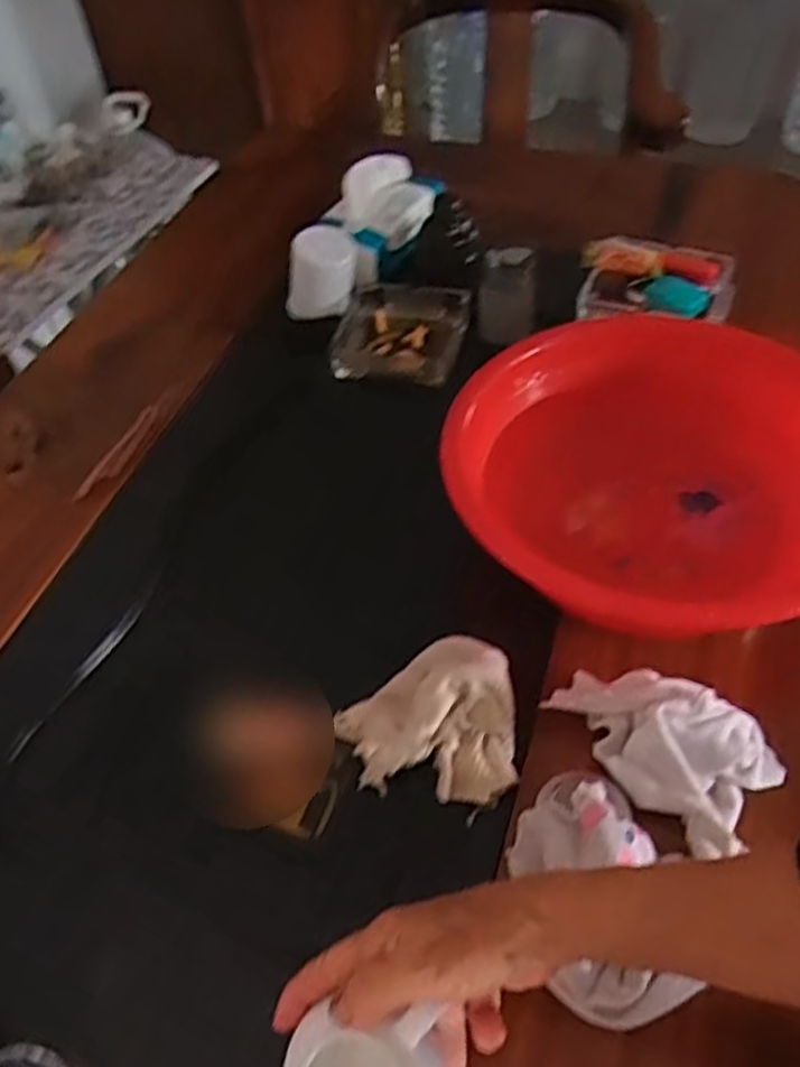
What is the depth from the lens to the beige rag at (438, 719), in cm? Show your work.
Edge pixels: (334, 720), (515, 720)
Actual span parallel to the image plane ≈ 12.0 cm
Span in the image = 515 - 334 = 181 px
Focal length ≈ 790 px
Depth = focal length * actual span / span in the image = 790 * 12.0 / 181 = 52.4 cm
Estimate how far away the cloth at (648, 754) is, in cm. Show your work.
Edge pixels: (556, 690), (742, 852)
Actual span parallel to the image plane ≈ 15.3 cm
Span in the image = sqrt((742 - 556)^2 + (852 - 690)^2) = 247 px
Depth = focal length * actual span / span in the image = 790 * 15.3 / 247 = 48.9 cm
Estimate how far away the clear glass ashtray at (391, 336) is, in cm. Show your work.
Edge pixels: (333, 335), (465, 335)
Actual span parallel to the image plane ≈ 13.3 cm
Span in the image = 465 - 333 = 132 px
Depth = focal length * actual span / span in the image = 790 * 13.3 / 132 = 79.6 cm
